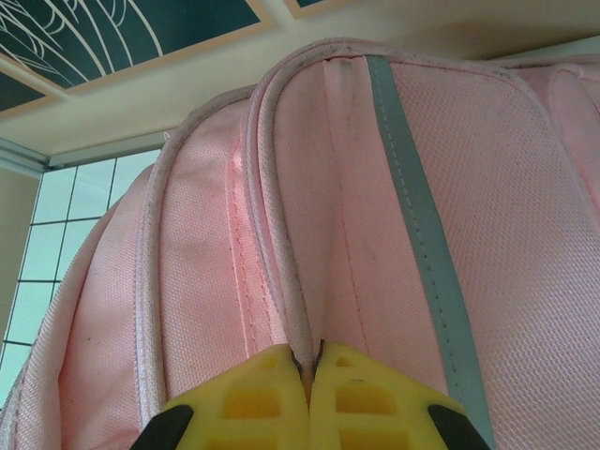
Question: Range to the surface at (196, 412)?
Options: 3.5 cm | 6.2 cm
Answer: 6.2 cm

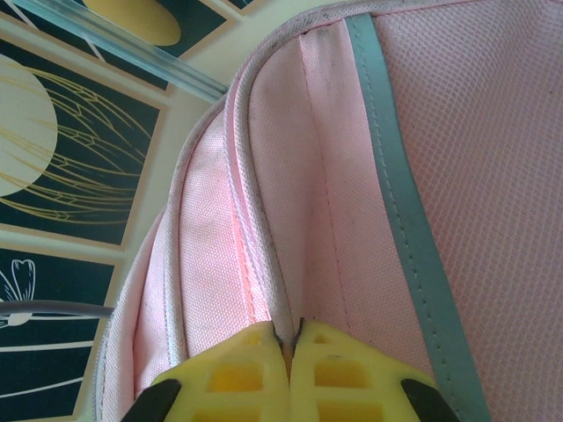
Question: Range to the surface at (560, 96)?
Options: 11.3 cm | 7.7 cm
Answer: 11.3 cm

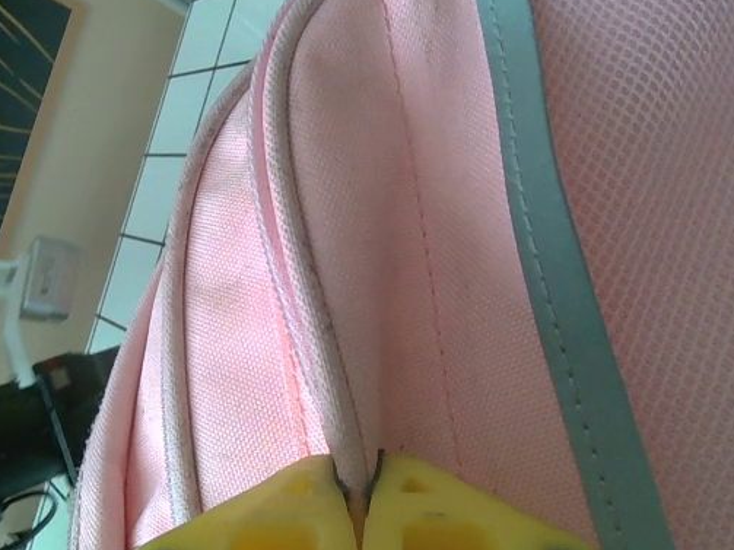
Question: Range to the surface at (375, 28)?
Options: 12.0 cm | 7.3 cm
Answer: 12.0 cm

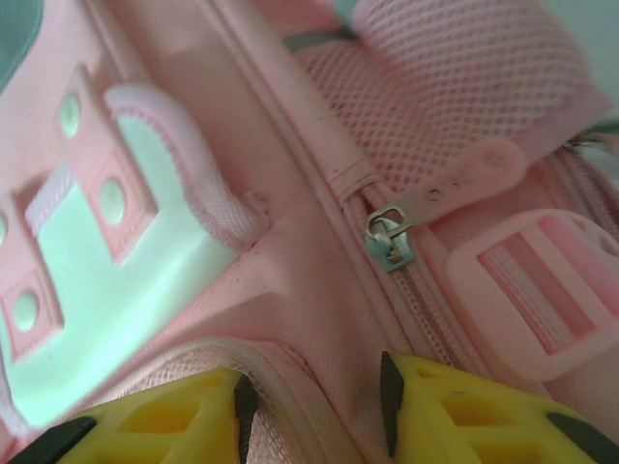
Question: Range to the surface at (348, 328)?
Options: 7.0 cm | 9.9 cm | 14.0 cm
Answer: 9.9 cm

